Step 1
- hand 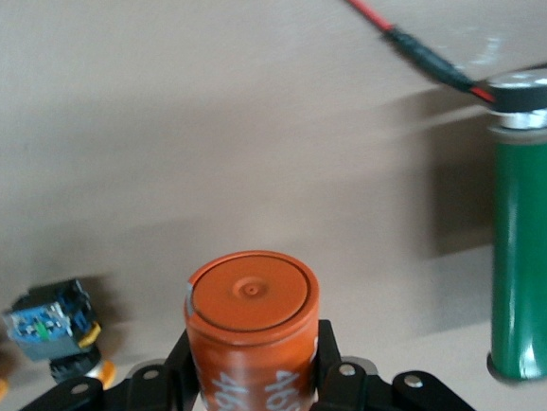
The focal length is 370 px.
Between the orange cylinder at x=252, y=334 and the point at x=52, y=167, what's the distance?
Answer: 6.8 inches
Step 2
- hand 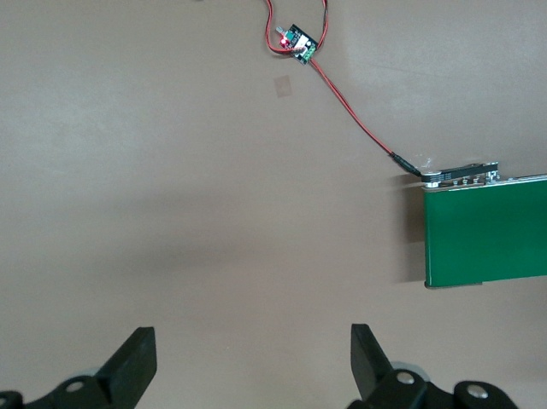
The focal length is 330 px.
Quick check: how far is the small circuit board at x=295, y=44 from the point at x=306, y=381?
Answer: 23.2 inches
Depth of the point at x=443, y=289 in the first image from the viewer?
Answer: 10.6 inches
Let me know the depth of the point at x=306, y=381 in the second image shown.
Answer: 24.6 inches
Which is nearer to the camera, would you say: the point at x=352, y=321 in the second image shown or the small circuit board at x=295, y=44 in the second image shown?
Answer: The small circuit board at x=295, y=44 in the second image shown
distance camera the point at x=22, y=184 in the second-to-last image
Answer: 8.5 inches
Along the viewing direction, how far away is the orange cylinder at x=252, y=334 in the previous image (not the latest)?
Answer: 4.2 inches
